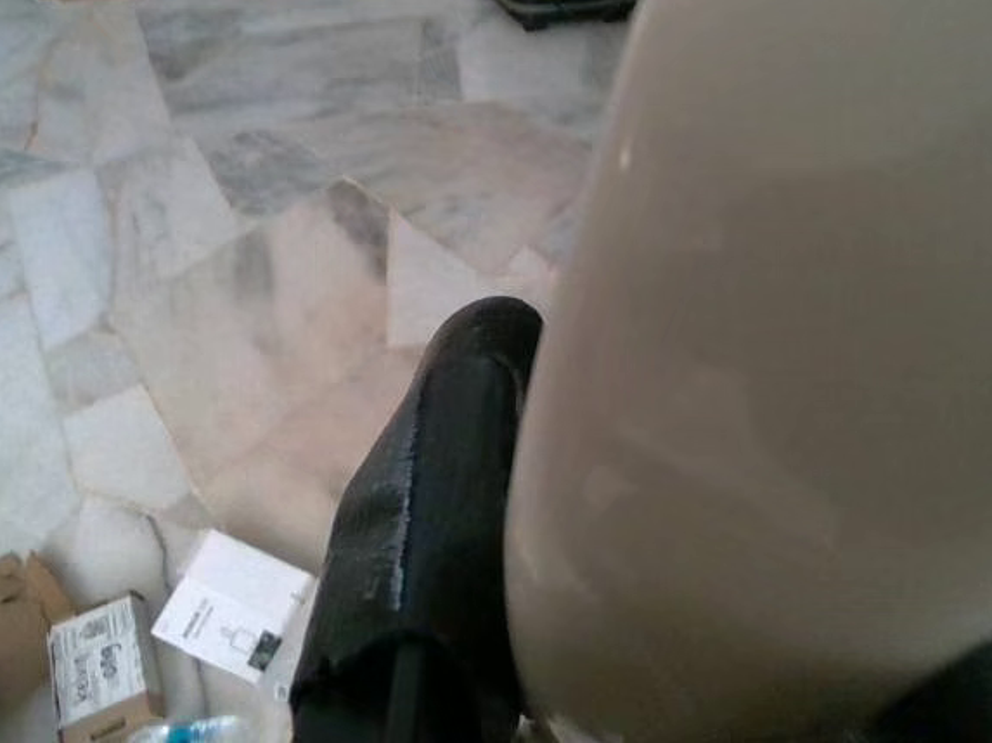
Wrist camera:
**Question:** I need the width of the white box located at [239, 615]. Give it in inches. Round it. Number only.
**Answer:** 5

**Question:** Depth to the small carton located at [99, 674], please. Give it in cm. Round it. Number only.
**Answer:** 64

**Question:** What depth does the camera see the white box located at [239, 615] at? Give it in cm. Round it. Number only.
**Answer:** 67

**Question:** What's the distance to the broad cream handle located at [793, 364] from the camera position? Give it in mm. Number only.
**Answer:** 53

